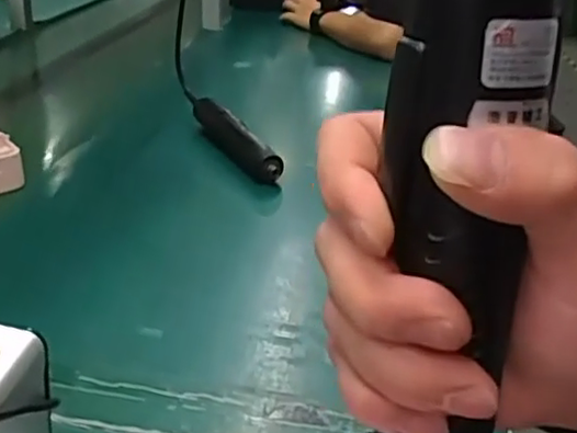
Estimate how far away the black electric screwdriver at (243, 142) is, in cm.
83.3
